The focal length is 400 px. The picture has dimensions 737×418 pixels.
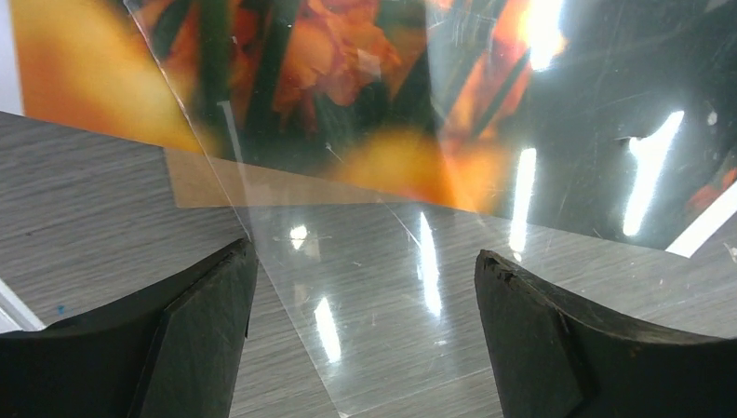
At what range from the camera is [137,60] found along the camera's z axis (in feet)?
0.359

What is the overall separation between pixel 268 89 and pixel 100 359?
0.271ft

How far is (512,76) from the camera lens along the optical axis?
0.426 ft

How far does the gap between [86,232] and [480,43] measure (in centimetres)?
14.4

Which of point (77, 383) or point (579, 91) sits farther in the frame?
point (579, 91)

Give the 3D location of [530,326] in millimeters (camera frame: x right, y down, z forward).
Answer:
(40, 29, 98)

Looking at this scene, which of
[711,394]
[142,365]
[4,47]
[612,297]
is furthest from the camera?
[612,297]

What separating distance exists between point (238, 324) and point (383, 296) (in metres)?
0.071

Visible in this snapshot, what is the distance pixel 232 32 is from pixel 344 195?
0.211ft

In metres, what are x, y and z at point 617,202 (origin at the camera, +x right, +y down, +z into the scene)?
(0.110, -0.003, 0.174)

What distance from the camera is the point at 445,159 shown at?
145 millimetres

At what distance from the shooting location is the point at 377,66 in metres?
0.121

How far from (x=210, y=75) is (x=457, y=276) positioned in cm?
12.9

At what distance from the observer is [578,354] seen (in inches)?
2.97

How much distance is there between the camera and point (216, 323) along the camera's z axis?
10.9 centimetres

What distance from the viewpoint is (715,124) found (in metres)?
0.157

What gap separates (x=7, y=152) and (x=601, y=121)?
0.196 m

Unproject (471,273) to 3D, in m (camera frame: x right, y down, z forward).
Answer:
(0.047, 0.029, 0.183)

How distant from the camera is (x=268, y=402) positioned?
20.2 cm

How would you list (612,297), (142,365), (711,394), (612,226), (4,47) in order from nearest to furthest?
(711,394) → (142,365) → (4,47) → (612,226) → (612,297)

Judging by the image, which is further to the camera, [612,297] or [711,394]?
[612,297]

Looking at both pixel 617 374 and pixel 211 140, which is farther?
pixel 211 140

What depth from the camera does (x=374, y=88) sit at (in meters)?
0.125
